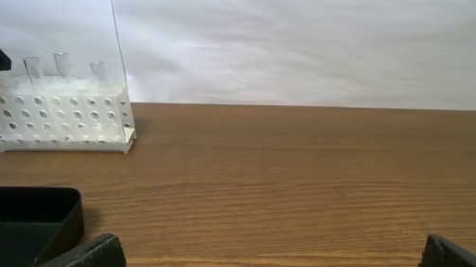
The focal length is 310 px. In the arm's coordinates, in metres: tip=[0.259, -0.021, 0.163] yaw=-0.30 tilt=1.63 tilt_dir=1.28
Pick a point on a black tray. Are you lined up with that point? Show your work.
Black tray: at (26, 218)
Spot straight below the gripper: below the image
Gap right in the image ≈ -0.260 m
Gap up in the image ≈ 0.154 m
Image right, in the arm's axes = (cos(yaw), sin(yaw)) = (cos(-0.30), sin(-0.30)) = (0.955, -0.296)
Image up, in the arm's axes = (-sin(yaw), cos(yaw)) = (0.296, 0.955)
Move = gap right · image right + gap up · image up = -0.260 · (0.955, -0.296) + 0.154 · (0.296, 0.955) = (-0.203, 0.224) m
Target = tip + move = (0.259, -0.021) + (-0.203, 0.224) = (0.056, 0.203) m
Length of the move = √((-0.203)² + 0.224²) = 0.302 m
Lined up (within 0.02 m)? 0.302 ≥ 0.02, so no
